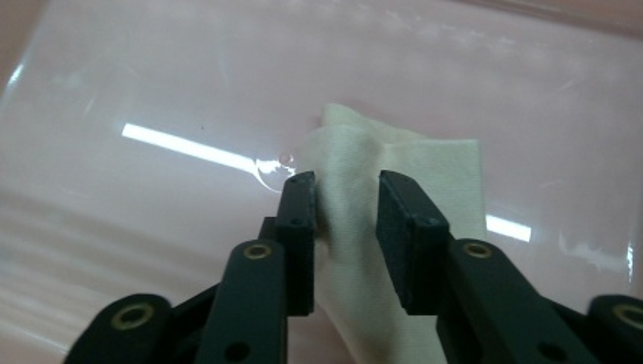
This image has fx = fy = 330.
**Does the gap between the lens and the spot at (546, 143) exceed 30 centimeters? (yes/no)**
No.

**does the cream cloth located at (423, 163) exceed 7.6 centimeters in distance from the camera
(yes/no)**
Yes.

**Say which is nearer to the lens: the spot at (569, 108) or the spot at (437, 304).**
spot at (437, 304)

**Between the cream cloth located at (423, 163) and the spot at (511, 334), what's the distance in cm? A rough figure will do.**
7

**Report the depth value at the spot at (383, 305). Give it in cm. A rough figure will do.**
9

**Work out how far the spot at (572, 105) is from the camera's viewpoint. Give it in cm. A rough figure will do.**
13

